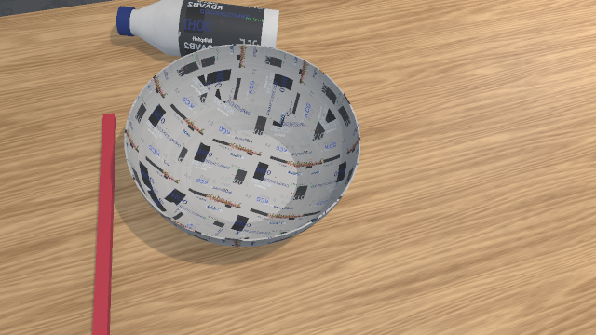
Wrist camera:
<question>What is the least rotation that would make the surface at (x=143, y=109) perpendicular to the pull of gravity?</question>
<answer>77 deg</answer>
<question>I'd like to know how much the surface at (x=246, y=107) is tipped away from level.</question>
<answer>46 deg</answer>
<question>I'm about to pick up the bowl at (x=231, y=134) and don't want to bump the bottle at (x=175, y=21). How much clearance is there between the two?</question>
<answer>36 millimetres</answer>
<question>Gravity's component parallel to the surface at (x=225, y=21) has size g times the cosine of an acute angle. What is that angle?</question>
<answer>68 deg</answer>
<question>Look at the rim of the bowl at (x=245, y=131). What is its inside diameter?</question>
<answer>192 millimetres</answer>
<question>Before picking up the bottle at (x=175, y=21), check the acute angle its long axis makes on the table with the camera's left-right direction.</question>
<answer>4 deg</answer>
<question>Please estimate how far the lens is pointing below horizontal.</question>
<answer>60 deg</answer>
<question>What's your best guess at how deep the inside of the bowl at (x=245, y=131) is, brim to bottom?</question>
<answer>74 millimetres</answer>
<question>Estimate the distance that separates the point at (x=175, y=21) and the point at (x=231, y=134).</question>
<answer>126 millimetres</answer>
